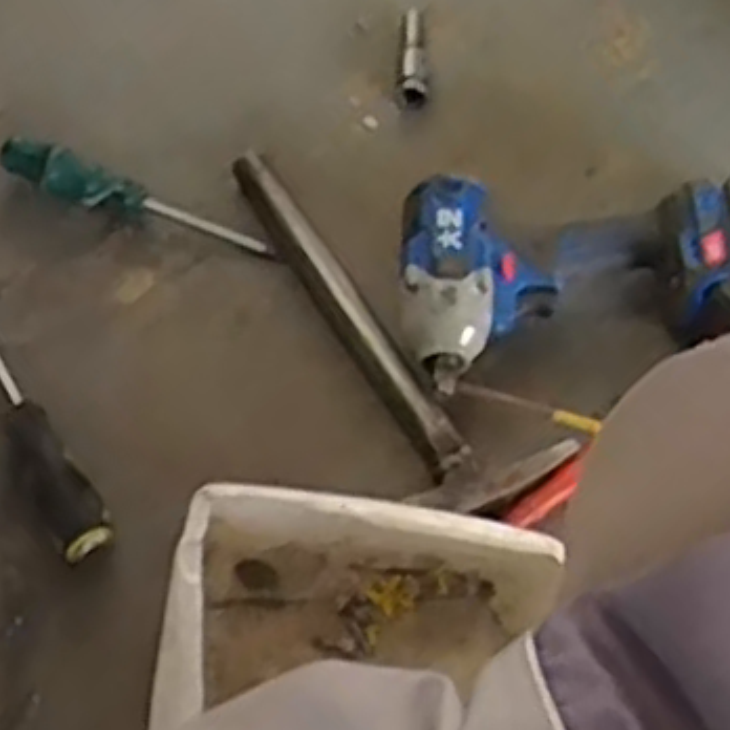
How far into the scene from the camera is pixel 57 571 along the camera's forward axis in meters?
0.697

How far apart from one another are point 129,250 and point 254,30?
20.4cm

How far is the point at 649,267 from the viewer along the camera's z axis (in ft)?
2.585

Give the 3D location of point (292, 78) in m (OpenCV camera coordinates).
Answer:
(-0.051, -0.200, 0.900)

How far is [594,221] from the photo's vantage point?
0.837 m

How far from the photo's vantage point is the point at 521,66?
90.0 cm

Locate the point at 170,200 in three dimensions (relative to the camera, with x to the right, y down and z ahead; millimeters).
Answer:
(-127, -108, 836)

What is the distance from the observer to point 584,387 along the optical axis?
766mm

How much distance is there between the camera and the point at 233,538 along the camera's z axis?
68.4 centimetres

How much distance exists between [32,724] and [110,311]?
10.30 inches

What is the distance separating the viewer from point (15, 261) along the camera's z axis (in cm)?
81.2

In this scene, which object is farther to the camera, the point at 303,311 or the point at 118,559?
the point at 303,311

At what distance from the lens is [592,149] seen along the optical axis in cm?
87.8

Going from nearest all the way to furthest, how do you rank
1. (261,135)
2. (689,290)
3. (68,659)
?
(68,659) → (689,290) → (261,135)

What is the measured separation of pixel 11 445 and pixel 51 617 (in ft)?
0.345

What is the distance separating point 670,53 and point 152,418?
448mm

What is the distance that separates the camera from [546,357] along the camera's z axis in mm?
766

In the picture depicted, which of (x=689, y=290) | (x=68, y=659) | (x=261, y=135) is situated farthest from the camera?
(x=261, y=135)

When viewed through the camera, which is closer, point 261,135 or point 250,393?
point 250,393

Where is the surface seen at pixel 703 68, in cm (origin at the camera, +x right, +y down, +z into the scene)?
(23.2, -20.3, 89.9)

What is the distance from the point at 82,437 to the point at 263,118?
0.266 m

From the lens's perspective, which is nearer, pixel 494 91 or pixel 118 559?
pixel 118 559

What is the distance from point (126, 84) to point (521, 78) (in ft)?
0.892
